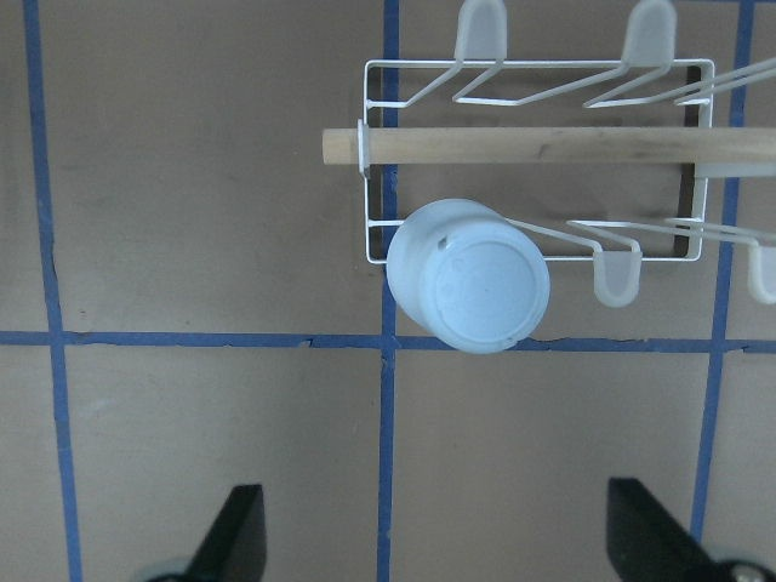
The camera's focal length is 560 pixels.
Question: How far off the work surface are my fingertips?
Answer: The tool tip's height over the work surface is 9.7 in.

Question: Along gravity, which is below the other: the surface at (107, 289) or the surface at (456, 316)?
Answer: Of the surface at (107, 289) and the surface at (456, 316), the surface at (107, 289) is lower.

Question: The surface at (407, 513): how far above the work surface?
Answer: Measured up from the work surface, the surface at (407, 513) is at 0.0 in.

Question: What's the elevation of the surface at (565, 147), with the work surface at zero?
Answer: Measured up from the work surface, the surface at (565, 147) is at 6.9 in.

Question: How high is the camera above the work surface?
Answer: The lens's height over the work surface is 15.5 in.

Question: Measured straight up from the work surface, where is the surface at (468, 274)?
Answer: Relative to the work surface, the height of the surface at (468, 274) is 6.3 in.

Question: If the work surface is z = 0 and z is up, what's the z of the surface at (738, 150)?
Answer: Measured up from the work surface, the surface at (738, 150) is at 6.9 in.

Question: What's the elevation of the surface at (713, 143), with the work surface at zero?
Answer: The surface at (713, 143) is 6.9 in above the work surface.

